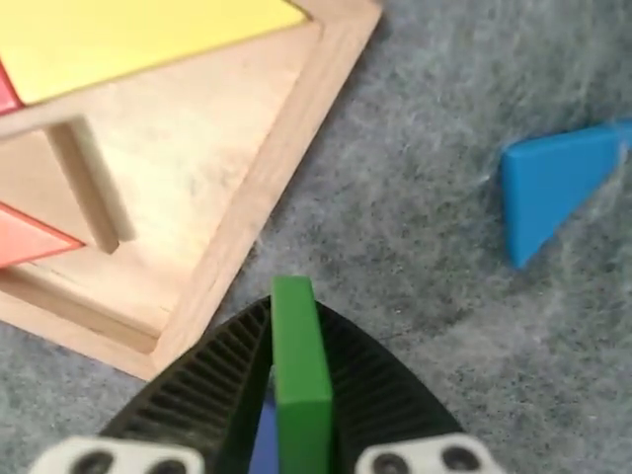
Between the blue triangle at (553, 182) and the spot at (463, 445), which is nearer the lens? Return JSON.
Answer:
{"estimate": "spot at (463, 445)"}
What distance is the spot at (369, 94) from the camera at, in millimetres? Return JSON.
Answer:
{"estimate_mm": 118}
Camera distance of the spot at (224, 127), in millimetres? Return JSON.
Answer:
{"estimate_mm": 117}
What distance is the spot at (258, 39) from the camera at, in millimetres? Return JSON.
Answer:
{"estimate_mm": 109}
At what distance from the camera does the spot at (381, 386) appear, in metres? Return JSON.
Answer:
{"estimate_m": 0.094}
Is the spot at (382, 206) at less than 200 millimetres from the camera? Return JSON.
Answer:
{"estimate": true}
